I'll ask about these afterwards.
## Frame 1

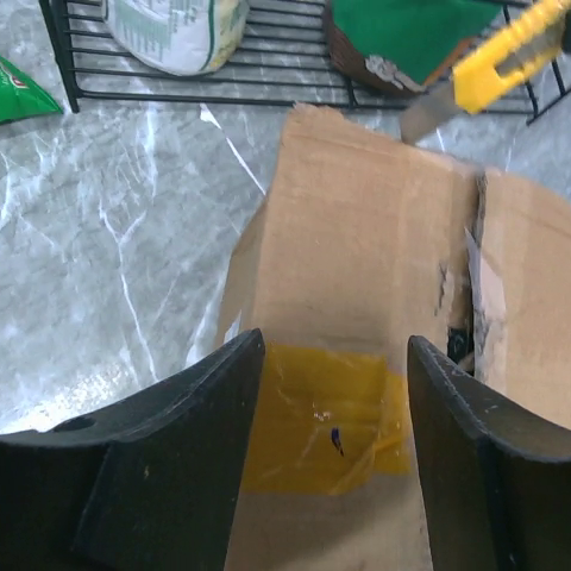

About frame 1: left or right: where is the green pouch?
left
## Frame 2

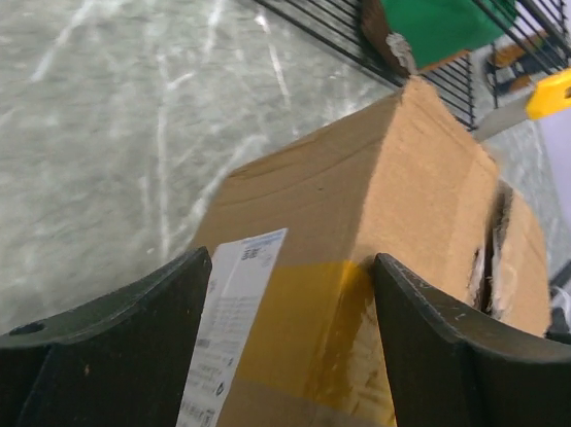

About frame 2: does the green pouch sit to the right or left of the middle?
right
